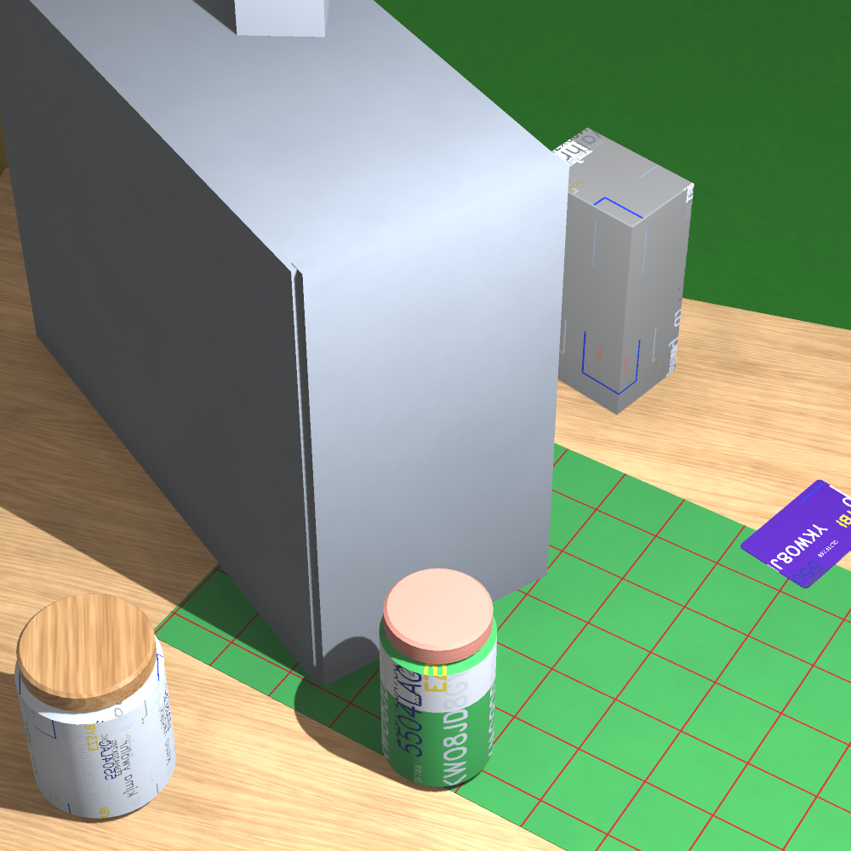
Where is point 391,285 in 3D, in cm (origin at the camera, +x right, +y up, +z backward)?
(-1.8, 7.3, -113.0)

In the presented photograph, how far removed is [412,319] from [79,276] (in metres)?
0.329

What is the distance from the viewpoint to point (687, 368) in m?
1.518

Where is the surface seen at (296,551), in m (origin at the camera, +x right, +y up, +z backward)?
(-0.074, -0.072, -1.246)

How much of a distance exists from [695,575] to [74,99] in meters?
0.486

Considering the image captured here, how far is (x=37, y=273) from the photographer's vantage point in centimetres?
148.0

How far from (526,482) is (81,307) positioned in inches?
13.04

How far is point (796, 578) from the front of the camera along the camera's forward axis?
1.371 meters

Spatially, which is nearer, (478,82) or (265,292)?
(265,292)

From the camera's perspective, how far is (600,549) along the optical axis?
139.1 cm

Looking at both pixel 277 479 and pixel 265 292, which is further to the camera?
pixel 277 479

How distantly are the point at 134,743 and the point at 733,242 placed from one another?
62.84 inches

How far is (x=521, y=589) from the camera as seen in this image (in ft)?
4.482

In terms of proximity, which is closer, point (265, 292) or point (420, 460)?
point (265, 292)

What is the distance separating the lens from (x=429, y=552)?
1.289 metres

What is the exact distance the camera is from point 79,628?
1.197 meters

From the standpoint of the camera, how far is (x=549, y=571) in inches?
54.22
